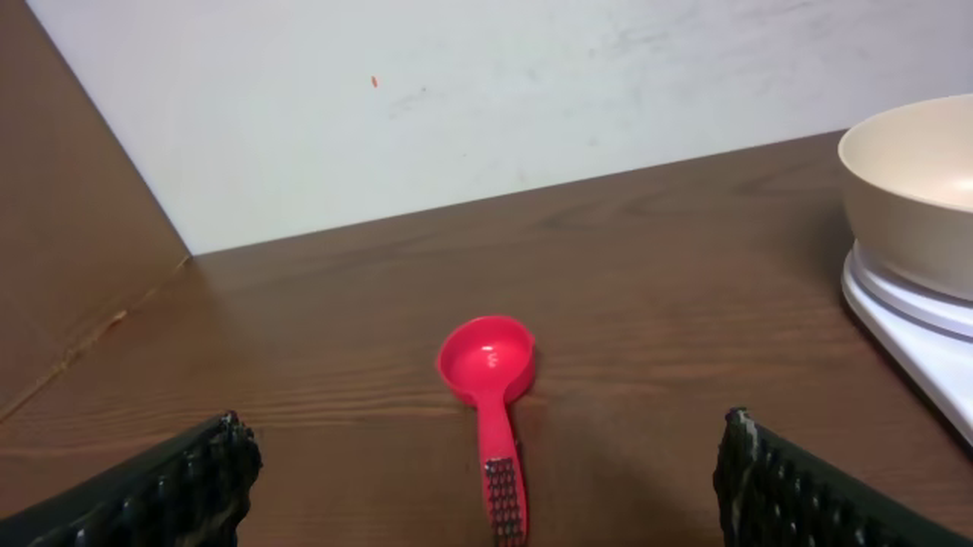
Operator: The white scale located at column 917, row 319 is on the left or the right of the end effector? Use a full sentence.
Robot: With the gripper as reference, the white scale sits to the right.
Operator: how far in front of the tool tip is the white scale, along the approach
[meters] Use a full sentence.
Robot: In the gripper's forward direction, the gap from the tips to the white scale measures 0.160 meters.
